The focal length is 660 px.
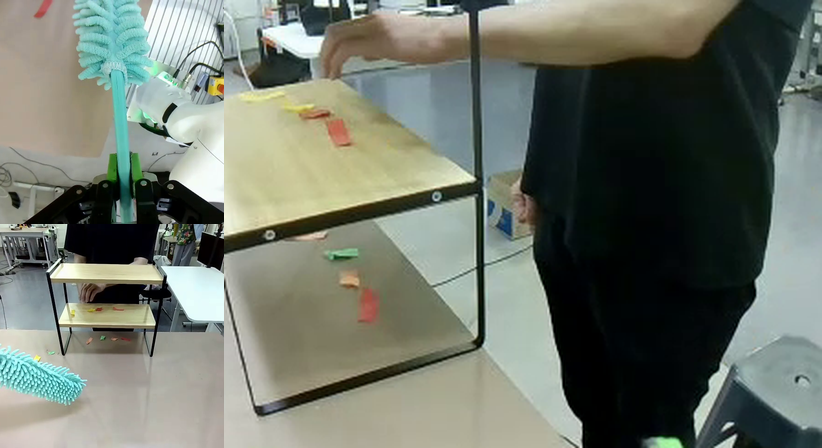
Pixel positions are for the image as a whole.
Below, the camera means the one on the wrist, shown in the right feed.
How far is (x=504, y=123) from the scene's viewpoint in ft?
12.008

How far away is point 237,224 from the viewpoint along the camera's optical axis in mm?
439

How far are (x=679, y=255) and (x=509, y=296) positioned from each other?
154.2 cm

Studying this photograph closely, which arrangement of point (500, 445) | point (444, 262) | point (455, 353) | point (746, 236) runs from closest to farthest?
point (500, 445) < point (455, 353) < point (746, 236) < point (444, 262)

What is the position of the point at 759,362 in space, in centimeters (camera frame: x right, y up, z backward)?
(46.4, -26.1, -121.1)

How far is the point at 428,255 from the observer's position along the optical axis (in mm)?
2363

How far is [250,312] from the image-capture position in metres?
0.619

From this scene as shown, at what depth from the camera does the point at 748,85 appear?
583 mm

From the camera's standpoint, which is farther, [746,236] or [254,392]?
[746,236]

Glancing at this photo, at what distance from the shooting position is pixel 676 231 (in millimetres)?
639

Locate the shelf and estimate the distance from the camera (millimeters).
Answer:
(325, 172), 523 millimeters

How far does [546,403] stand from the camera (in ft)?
5.605

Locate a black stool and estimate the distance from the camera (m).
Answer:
(797, 392), 1.135 m

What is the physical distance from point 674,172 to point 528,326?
4.781ft

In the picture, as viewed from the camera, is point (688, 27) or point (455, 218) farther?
point (455, 218)

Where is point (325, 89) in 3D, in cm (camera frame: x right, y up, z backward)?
(-23.6, 16.7, -76.4)

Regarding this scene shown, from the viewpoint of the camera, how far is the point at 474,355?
57.1cm

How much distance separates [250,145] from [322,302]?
173 millimetres

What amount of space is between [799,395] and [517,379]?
85.9 cm
